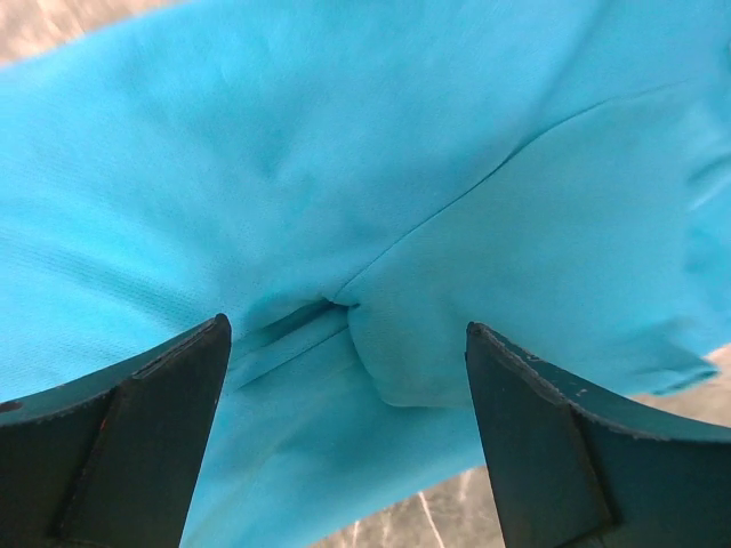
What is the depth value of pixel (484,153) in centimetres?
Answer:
Its depth is about 18.0 centimetres.
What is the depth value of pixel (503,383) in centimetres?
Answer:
Its depth is about 11.0 centimetres.
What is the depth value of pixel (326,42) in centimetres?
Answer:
Its depth is about 16.7 centimetres.
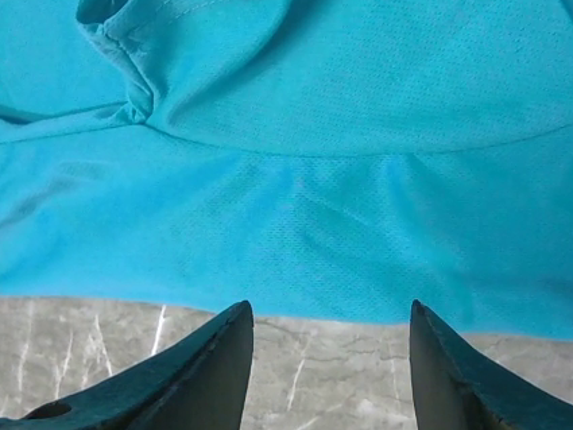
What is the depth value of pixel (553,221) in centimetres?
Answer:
Its depth is about 16.9 centimetres.
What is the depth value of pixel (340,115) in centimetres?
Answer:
Its depth is about 19.7 centimetres.
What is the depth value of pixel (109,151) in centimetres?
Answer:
Its depth is about 23.9 centimetres.
